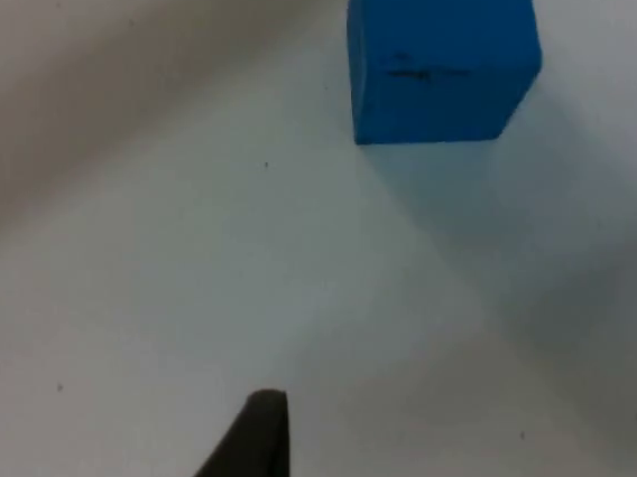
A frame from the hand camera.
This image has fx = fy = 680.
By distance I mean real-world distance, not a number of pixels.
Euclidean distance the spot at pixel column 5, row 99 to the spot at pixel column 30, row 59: 17 mm.
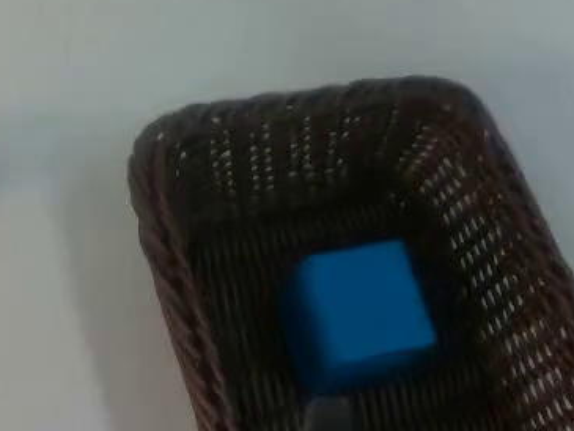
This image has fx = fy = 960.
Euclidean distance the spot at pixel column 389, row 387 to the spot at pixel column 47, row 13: 275 mm.
